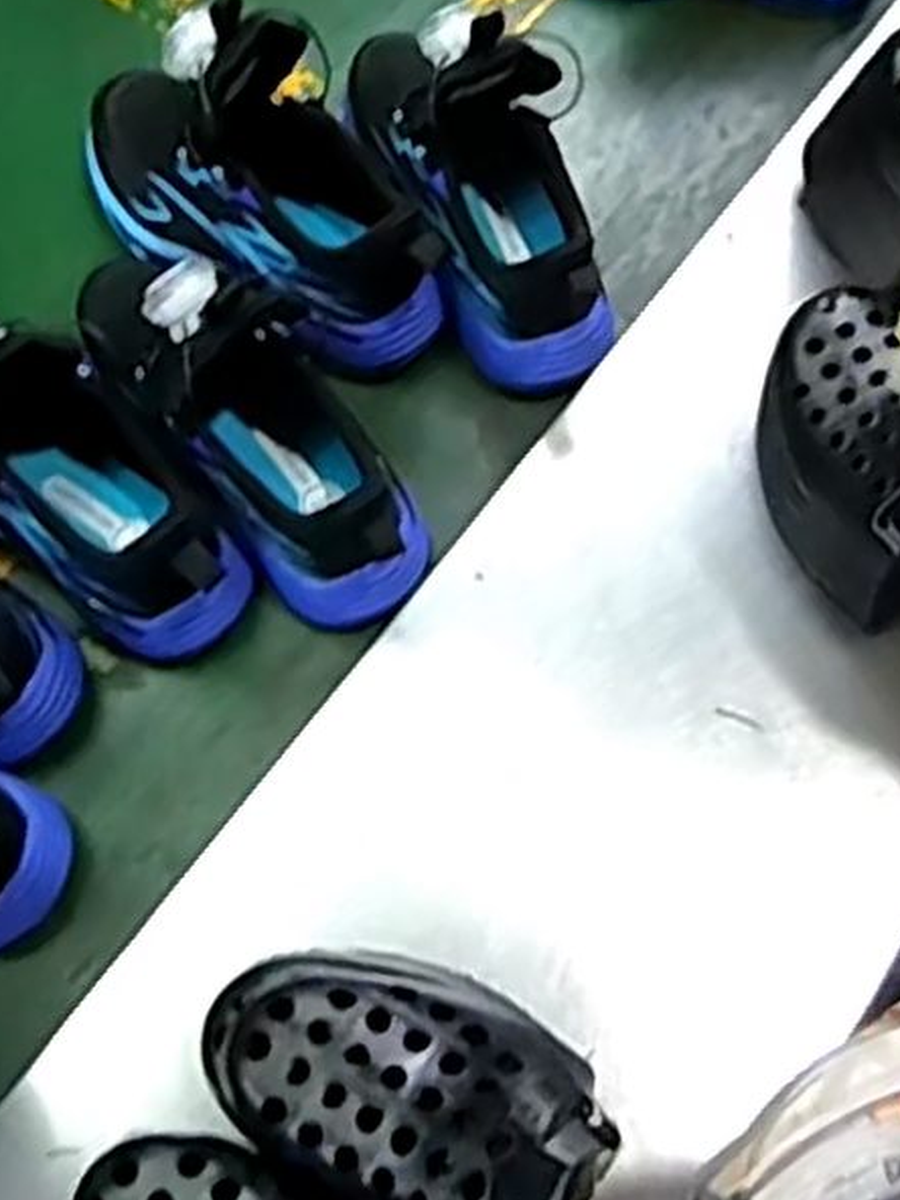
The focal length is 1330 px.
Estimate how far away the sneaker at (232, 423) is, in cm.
55.3
